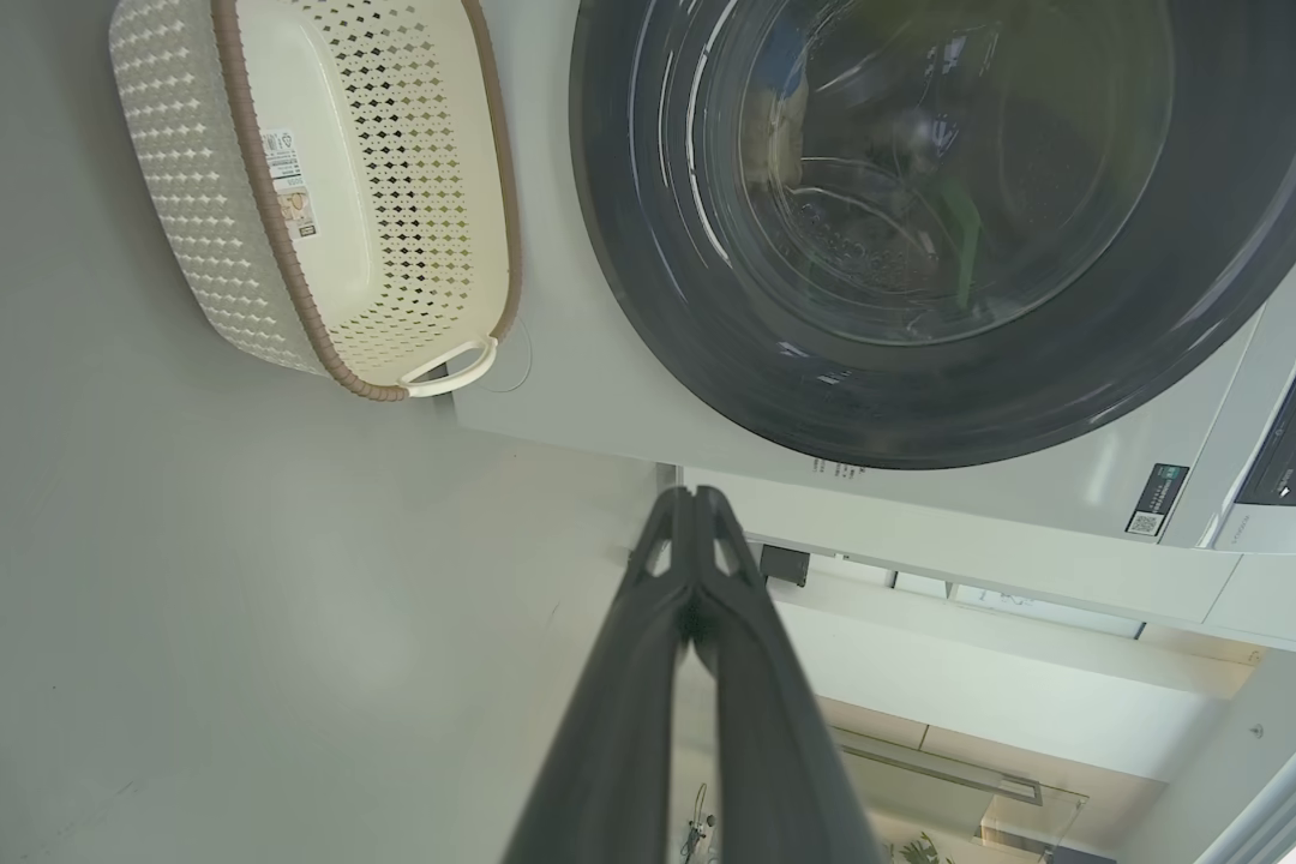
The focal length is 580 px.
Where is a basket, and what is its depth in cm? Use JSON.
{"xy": [318, 193], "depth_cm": 48.2}
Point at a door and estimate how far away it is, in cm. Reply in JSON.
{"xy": [979, 396], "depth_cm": 44.4}
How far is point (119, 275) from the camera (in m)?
0.352
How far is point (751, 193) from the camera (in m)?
0.494
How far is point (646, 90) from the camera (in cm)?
42.7
